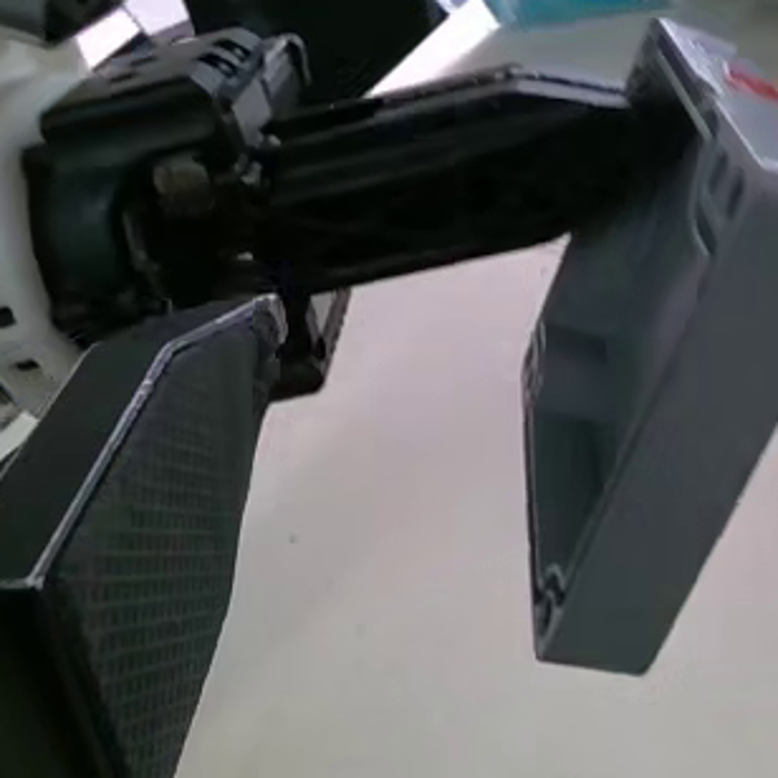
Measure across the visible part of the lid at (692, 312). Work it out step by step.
Physical span ≈ 7.6 cm
Edge pixels: (560, 664), (775, 94)
Span in pixels = √((775 - 560)² + (664 - 94)²) = 609 px
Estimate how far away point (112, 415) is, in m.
0.07
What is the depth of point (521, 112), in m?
0.15
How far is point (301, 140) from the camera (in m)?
0.16
